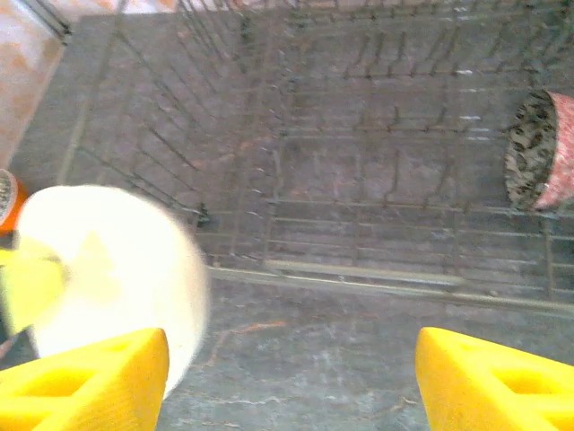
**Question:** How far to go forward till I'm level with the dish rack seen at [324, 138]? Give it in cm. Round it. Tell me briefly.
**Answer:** 43cm ahead.

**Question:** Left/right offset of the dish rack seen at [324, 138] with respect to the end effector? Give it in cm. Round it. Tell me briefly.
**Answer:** Just about 5cm right.

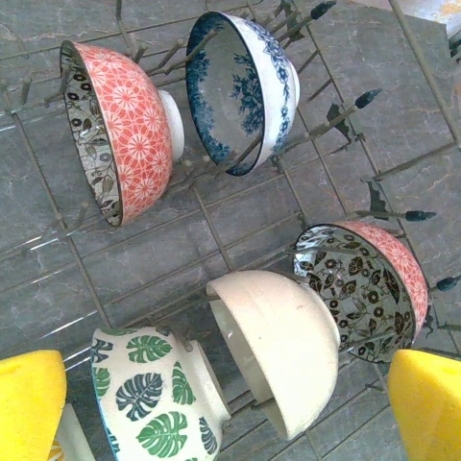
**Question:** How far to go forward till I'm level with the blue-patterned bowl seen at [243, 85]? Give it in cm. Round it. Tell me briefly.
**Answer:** 27cm ahead.

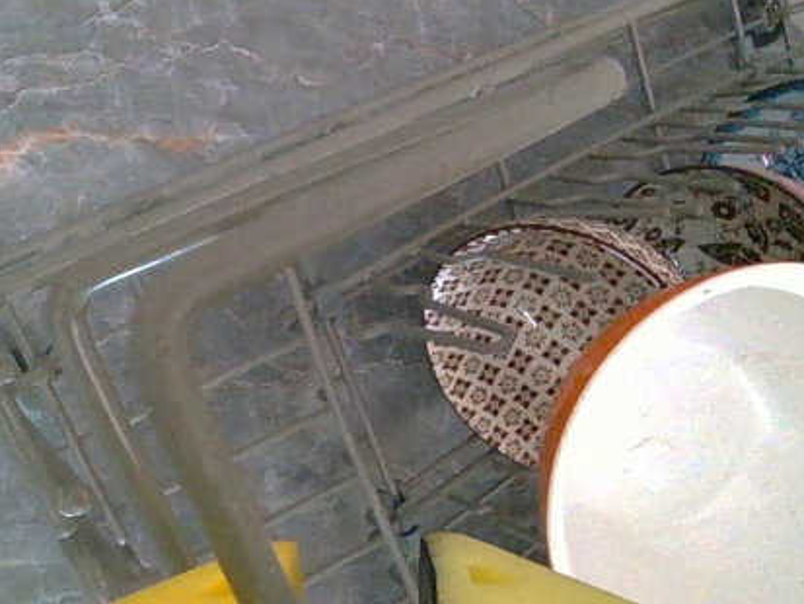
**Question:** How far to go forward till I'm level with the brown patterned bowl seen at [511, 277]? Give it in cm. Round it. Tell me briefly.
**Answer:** 19cm ahead.

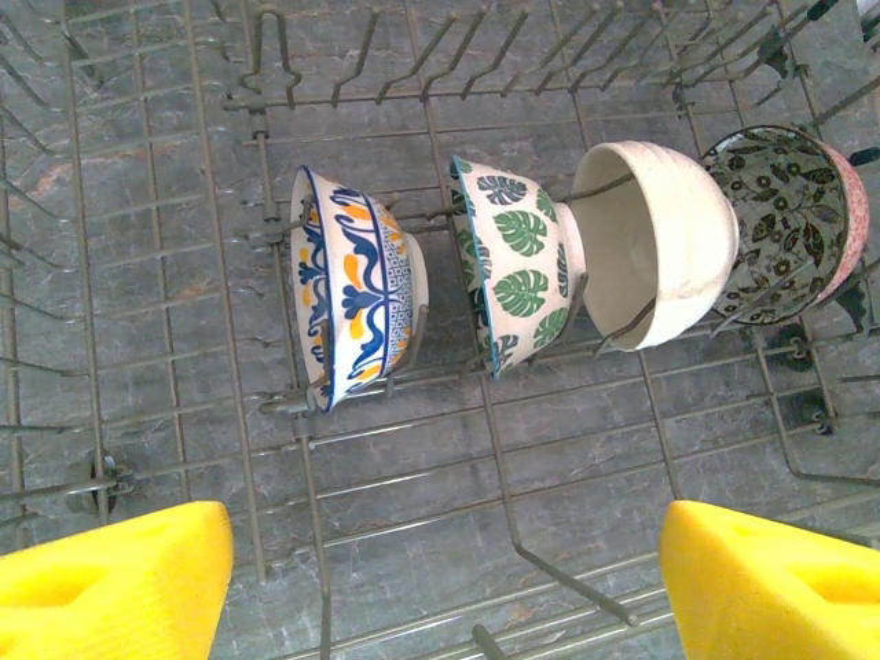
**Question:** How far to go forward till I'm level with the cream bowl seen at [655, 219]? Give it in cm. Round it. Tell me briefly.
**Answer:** 17cm ahead.

